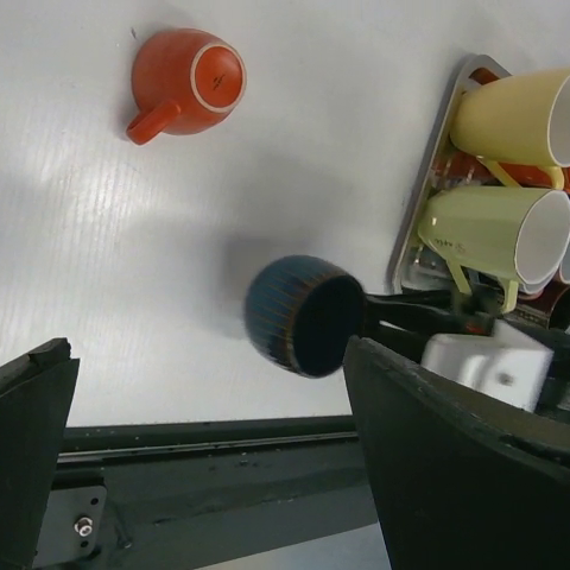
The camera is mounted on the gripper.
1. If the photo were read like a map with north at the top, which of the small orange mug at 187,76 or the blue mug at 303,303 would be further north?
the small orange mug
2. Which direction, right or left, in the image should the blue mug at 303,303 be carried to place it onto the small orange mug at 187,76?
left
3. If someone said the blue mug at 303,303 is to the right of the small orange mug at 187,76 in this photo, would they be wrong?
no
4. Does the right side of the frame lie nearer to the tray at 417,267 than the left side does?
yes
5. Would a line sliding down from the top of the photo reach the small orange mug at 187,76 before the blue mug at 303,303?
yes
